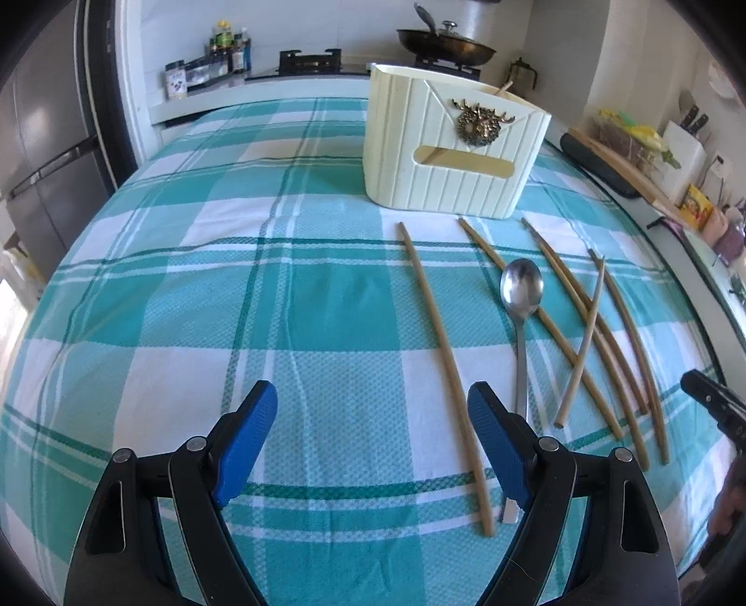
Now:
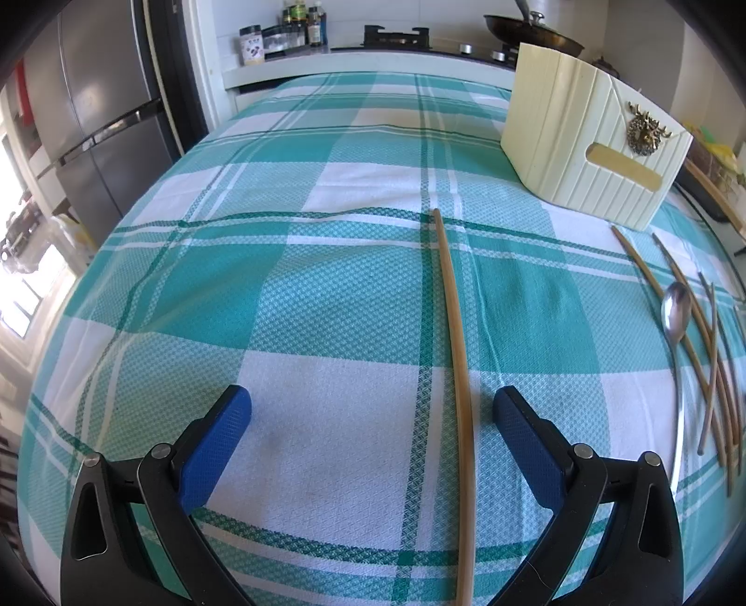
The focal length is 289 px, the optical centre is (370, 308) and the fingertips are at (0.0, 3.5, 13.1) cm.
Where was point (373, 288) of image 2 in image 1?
[213, 298]
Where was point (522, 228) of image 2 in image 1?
[347, 235]
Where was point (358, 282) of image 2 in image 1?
[203, 295]
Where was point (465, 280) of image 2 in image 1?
[278, 286]
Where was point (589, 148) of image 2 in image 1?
[415, 151]
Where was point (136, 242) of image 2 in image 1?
[73, 277]
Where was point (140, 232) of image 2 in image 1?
[76, 269]
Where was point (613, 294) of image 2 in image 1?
[437, 280]
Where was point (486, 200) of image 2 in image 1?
[322, 216]
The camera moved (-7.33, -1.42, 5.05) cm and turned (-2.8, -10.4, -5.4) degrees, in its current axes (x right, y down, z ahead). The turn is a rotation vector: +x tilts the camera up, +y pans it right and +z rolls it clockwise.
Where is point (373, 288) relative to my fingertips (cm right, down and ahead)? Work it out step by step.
Match in image 1: (213, 298)
Lens distortion: too large to triangulate
Depth ≈ 14.0 cm
Right of the camera = (x − centre x) × depth ÷ focal length = (373 − 370) × 14.0 ÷ 289 = 0.1 cm
Down from the camera = (y − centre y) × depth ÷ focal length = (288 − 308) × 14.0 ÷ 289 = -1.0 cm
Offset = (right, down, depth) − fingertips = (0.1, -1.0, 14.0) − (0.0, 3.5, 13.1) = (0.1, -4.5, 0.9) cm
If I closed now, would that point be between the fingertips? no
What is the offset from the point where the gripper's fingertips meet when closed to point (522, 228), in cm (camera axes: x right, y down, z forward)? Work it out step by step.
Match in image 1: (347, 235)
Lens distortion: too large to triangulate
Depth ≈ 17.0 cm
Right of the camera ≈ 10.3 cm
Down from the camera ≈ -5.4 cm
Offset = (right, down, depth) − fingertips = (10.3, -5.4, 17.0) − (0.0, 3.5, 13.1) = (10.3, -8.9, 3.9) cm
If I closed now, would that point be between the fingertips? no
